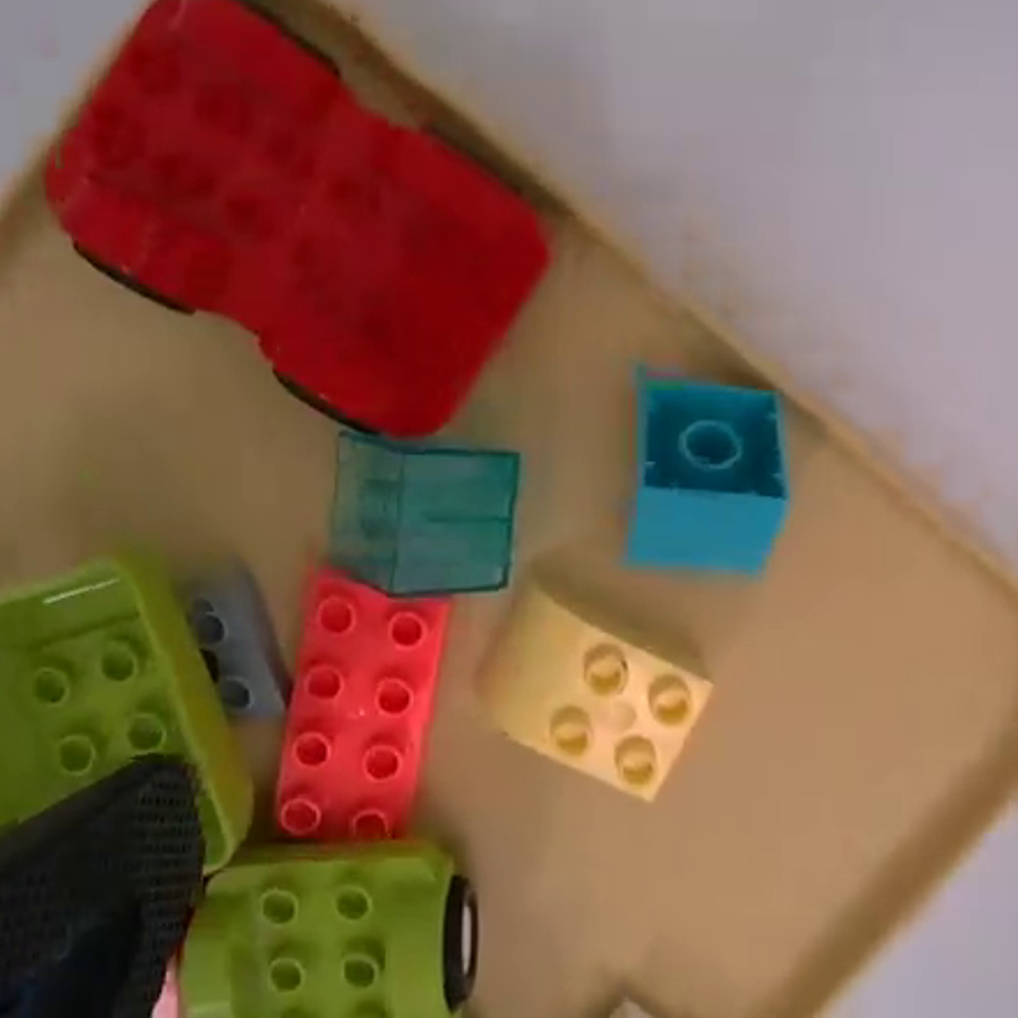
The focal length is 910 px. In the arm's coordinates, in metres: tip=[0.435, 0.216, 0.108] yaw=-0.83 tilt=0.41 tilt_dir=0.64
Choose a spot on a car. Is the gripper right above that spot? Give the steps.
Car: pixel (222, 176)
Spot straight below the gripper: (609, 591)
Error right in the picture ~ -0.080 m
Error up in the picture ~ 0.092 m
Picture right, in the arm's axes = (cos(yaw), sin(yaw)) = (cos(-0.83), sin(-0.83)) = (0.675, -0.738)
Picture up, in the arm's axes = (-sin(yaw), cos(yaw)) = (0.738, 0.675)
Move = error right * picture right + error up * picture up = -0.080 * (0.675, -0.738) + 0.092 * (0.738, 0.675) = (0.014, 0.121) m
Target = tip + move = (0.435, 0.216) + (0.014, 0.121) = (0.449, 0.337) m
Distance to move = sqrt(0.014**2 + 0.121**2) = 0.122 m
Lined up (within 0.02 m)? 0.122 >= 0.02, so no
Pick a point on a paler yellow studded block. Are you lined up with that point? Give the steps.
Paler yellow studded block: pixel (575, 689)
Spot straight below the gripper: (609, 591)
Error right in the picture ~ -0.008 m
Error up in the picture ~ -0.019 m
Picture right, in the arm's axes = (cos(yaw), sin(yaw)) = (cos(-0.83), sin(-0.83)) = (0.675, -0.738)
Picture up, in the arm's axes = (-sin(yaw), cos(yaw)) = (0.738, 0.675)
Move = error right * picture right + error up * picture up = -0.008 * (0.675, -0.738) + (-0.019) * (0.738, 0.675) = (-0.019, -0.007) m
Target = tip + move = (0.435, 0.216) + (-0.019, -0.007) = (0.416, 0.209) m
Distance to move = sqrt((-0.019)**2 + (-0.007)**2) = 0.02025 m
Lined up (within 0.02 m)? 0.02025 >= 0.02, so no
